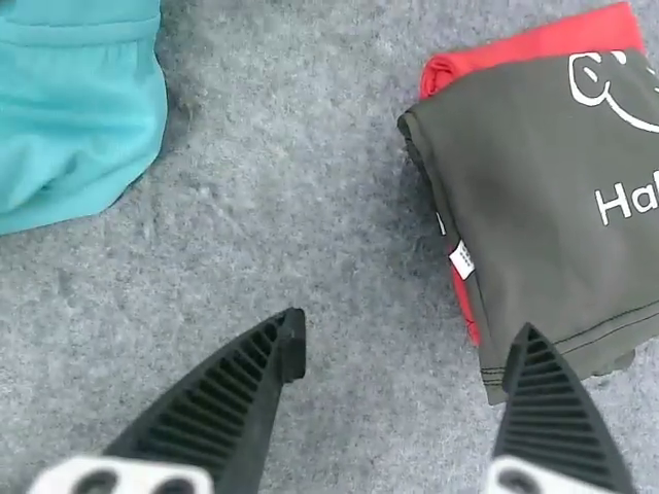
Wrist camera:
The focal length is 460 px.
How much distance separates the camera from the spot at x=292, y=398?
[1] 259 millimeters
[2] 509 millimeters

[1] 259 millimeters

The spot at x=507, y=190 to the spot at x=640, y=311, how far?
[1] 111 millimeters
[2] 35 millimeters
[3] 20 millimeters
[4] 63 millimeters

[1] 111 millimeters

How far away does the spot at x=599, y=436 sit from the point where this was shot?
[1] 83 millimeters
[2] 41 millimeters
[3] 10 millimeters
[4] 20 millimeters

[1] 83 millimeters

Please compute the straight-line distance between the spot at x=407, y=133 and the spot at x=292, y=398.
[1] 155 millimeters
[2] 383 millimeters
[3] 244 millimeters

[1] 155 millimeters

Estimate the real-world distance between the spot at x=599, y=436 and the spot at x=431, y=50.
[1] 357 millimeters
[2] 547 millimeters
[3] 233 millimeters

[3] 233 millimeters

